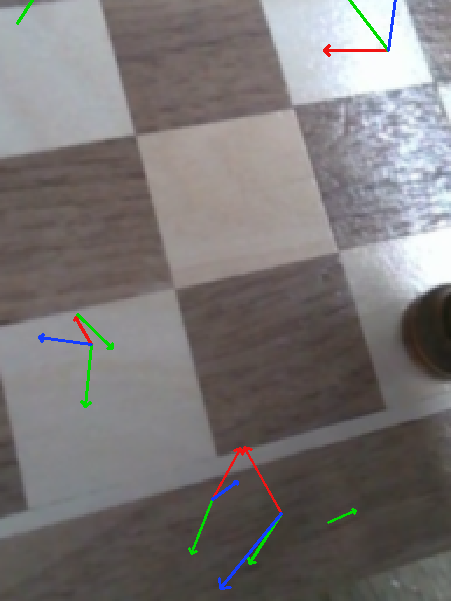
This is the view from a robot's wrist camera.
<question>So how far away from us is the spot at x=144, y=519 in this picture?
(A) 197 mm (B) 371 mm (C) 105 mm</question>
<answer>(C) 105 mm</answer>
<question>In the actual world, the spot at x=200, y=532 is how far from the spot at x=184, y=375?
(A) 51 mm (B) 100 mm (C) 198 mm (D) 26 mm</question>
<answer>(D) 26 mm</answer>
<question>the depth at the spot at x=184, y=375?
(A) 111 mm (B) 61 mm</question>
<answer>(A) 111 mm</answer>
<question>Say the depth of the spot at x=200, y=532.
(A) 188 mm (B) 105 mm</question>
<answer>(B) 105 mm</answer>
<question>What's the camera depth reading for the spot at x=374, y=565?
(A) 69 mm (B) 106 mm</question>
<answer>(B) 106 mm</answer>
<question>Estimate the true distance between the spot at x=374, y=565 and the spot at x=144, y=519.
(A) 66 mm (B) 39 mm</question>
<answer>(B) 39 mm</answer>
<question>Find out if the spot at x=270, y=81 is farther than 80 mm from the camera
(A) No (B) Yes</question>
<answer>(B) Yes</answer>
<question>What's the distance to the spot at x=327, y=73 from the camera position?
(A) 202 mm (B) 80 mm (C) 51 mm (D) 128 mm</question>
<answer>(D) 128 mm</answer>
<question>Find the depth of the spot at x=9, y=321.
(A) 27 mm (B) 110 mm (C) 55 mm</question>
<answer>(B) 110 mm</answer>
